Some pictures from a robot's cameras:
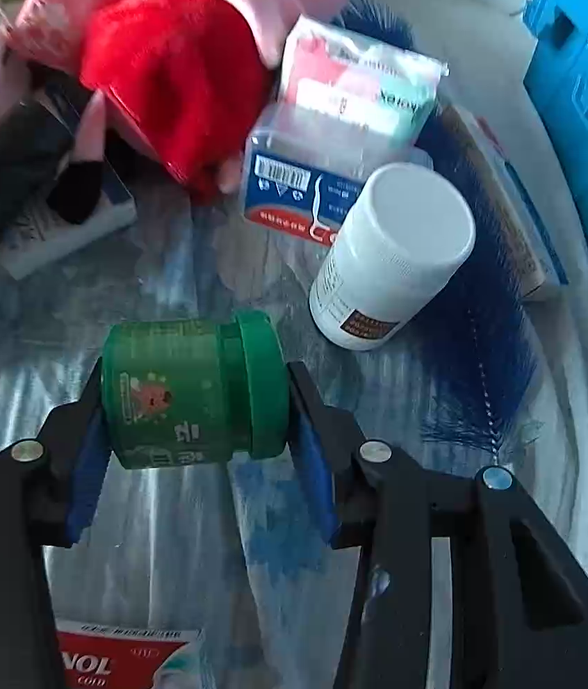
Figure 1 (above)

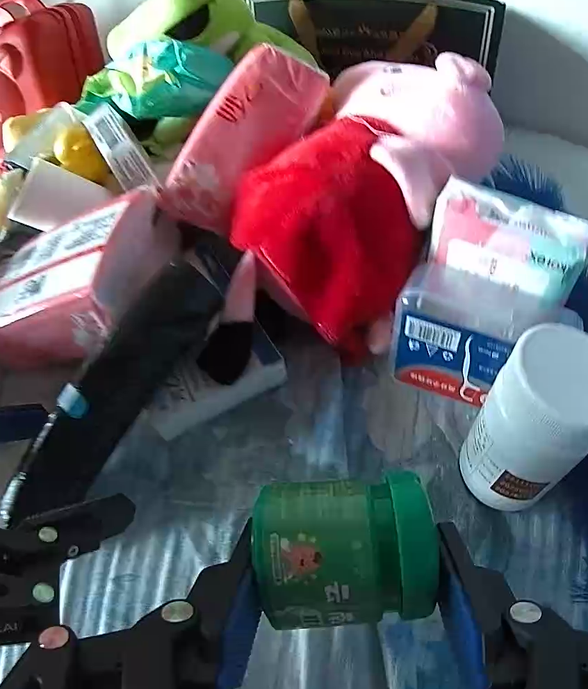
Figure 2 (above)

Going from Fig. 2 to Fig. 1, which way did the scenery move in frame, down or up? up
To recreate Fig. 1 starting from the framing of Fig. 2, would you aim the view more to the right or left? right
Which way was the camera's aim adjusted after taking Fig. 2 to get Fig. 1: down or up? down
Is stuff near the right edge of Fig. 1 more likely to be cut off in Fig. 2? yes
